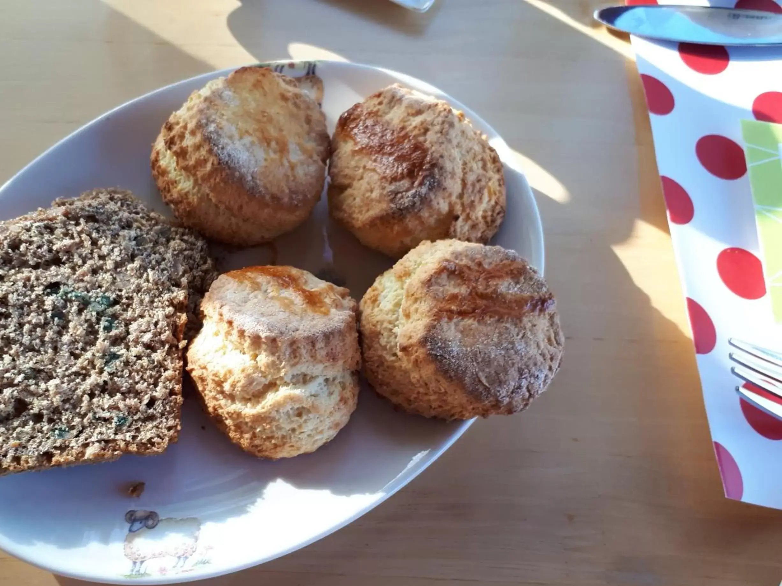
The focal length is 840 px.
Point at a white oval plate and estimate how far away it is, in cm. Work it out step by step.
Position in the image: (204, 463)
Opposite edges: (80, 577), (414, 81)
Size in the image = √((414 − 80)² + (577 − 81)²) = 598 px
Real size ≈ 21.8 cm
Distance = focal length × real size / size in the image = 840 × 21.8 / 598 = 30.6 cm
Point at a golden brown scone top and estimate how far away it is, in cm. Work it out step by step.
Position in the image: (460, 331)
Opposite edges: (361, 325), (561, 339)
Size in the image = √((561 − 361)² + (339 − 325)²) = 200 px
Real size ≈ 6.9 cm
Distance = focal length × real size / size in the image = 840 × 6.9 / 200 = 29.0 cm
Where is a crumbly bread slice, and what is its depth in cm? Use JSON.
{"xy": [60, 338], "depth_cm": 30.0}
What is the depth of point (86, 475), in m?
0.305
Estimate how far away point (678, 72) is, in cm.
39.0
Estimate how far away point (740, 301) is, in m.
0.345
